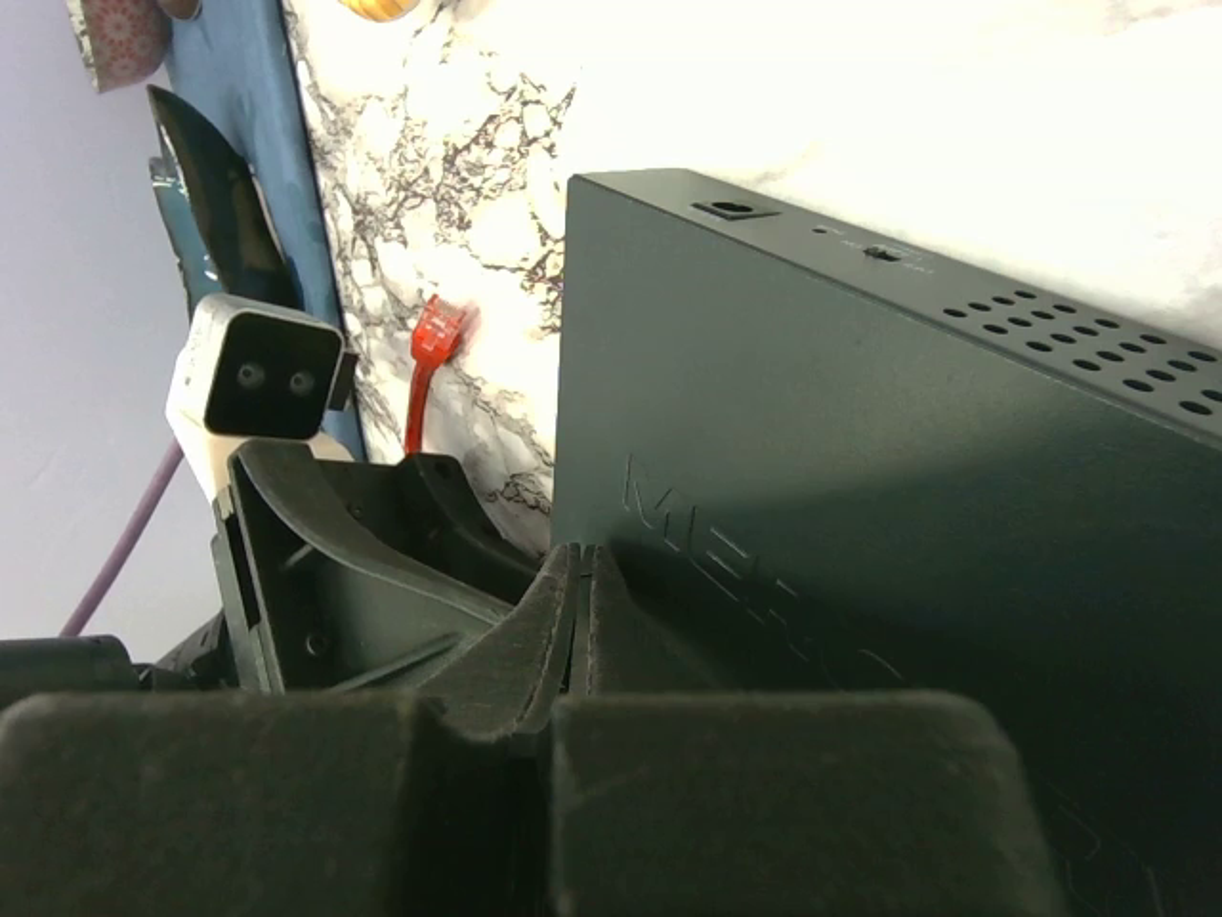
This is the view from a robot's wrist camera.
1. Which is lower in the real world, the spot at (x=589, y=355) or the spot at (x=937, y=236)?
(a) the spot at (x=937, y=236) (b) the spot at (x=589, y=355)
a
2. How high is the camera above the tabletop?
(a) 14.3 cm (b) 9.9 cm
b
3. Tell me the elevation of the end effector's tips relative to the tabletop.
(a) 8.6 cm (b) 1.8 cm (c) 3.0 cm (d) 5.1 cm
c
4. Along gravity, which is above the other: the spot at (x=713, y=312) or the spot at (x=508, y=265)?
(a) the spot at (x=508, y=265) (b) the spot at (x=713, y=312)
b
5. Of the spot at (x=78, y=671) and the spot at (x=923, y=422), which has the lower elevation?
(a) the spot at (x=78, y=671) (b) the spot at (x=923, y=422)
b
